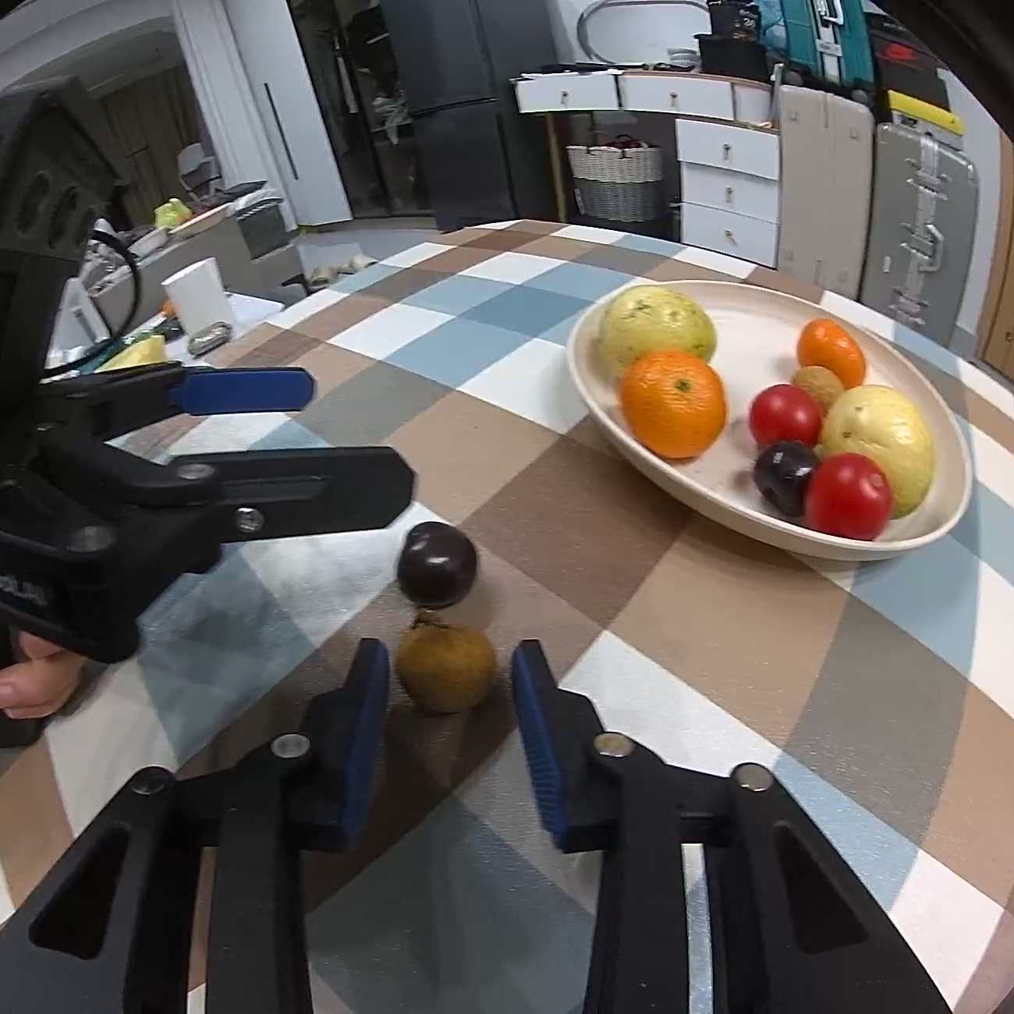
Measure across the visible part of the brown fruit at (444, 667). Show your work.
Actual span: about 2.4 cm
Edges: (432, 711), (457, 625)
Span in pixels = sqrt((457 - 432)^2 + (711 - 625)^2) = 90 px
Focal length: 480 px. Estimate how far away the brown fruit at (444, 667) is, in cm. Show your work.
Distance = focal length * actual span / span in pixels = 480 * 2.4 / 90 = 12.8 cm
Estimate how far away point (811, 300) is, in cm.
27.6
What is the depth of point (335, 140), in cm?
251.2
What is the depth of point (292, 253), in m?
1.69
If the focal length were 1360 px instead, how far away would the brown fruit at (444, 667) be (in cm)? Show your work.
Distance = focal length * actual span / span in pixels = 1360 * 2.4 / 90 = 36.3 cm
